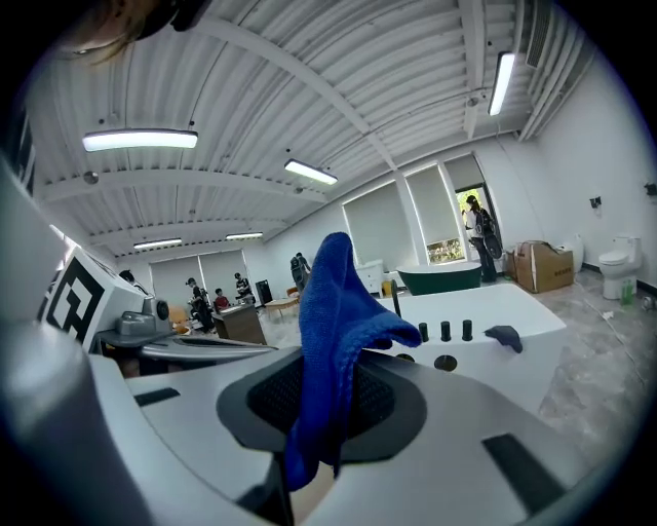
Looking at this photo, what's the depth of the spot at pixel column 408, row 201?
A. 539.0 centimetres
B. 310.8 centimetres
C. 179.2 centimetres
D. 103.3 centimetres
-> B
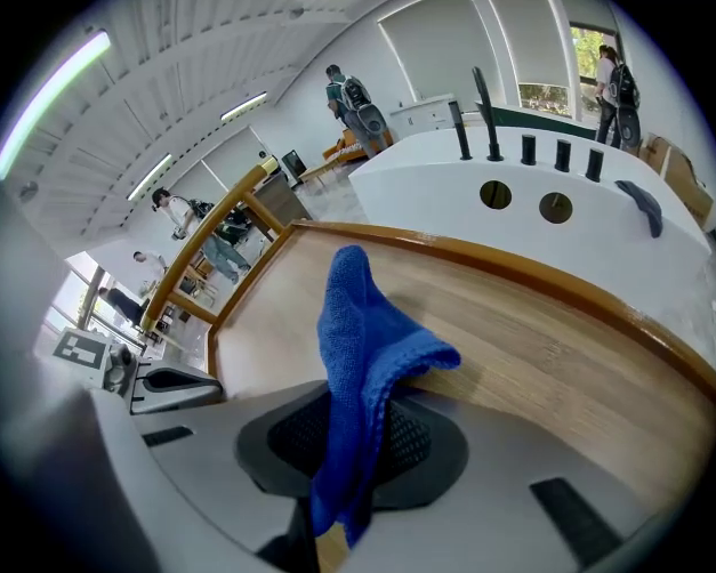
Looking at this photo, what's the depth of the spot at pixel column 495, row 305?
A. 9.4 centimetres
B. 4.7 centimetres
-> A
